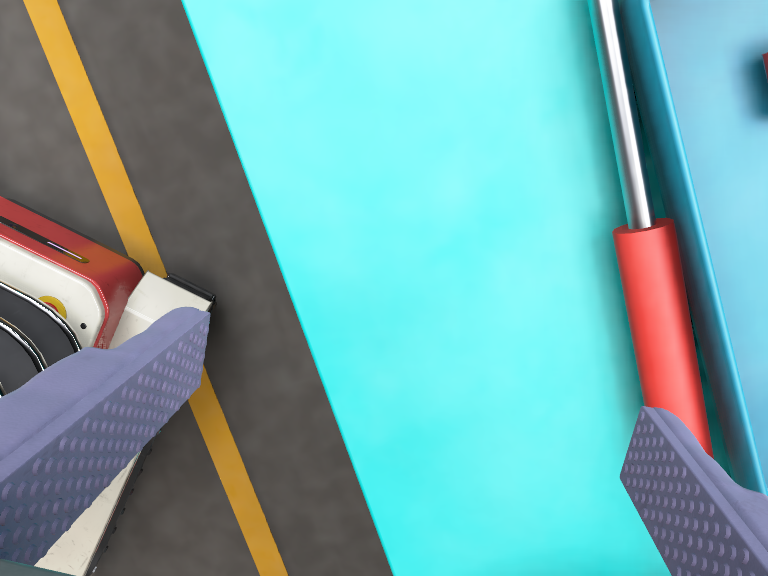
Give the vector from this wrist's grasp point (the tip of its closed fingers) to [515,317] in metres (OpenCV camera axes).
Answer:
(0.044, -0.020, 0.074)

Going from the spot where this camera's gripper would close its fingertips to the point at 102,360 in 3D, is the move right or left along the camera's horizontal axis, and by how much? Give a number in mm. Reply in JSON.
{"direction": "left", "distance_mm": 72}

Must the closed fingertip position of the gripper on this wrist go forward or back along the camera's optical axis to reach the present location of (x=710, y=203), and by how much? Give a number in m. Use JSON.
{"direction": "forward", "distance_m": 0.056}

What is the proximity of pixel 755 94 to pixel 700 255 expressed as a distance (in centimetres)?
6.7

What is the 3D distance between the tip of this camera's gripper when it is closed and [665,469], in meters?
0.070

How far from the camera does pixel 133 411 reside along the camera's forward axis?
15.4cm

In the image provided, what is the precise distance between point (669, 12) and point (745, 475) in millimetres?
174

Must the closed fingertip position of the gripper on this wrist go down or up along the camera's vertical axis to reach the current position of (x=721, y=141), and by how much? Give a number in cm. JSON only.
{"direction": "up", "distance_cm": 8.6}

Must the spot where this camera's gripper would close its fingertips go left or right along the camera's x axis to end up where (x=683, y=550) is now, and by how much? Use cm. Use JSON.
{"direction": "right", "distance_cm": 5.9}

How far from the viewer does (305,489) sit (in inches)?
46.95

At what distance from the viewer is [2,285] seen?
86.7 centimetres

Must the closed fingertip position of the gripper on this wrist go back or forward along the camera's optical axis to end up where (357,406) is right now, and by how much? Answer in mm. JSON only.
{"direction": "forward", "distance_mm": 87}

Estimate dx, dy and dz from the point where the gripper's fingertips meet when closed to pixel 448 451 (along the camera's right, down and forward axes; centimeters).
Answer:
(1.8, 3.8, 8.9)

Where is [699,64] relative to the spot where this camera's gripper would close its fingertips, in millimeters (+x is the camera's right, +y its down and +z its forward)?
(105, -113, 45)

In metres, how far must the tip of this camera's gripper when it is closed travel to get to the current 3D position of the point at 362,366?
0.085

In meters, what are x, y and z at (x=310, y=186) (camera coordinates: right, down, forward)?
(-0.029, -0.040, 0.273)

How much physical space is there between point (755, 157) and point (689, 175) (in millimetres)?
47

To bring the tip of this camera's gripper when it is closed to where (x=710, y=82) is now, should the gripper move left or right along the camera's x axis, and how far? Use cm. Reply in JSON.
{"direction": "right", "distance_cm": 10.9}

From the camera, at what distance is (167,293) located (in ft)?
3.281

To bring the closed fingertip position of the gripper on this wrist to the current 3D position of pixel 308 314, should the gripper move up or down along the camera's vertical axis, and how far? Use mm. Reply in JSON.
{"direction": "up", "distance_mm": 21}
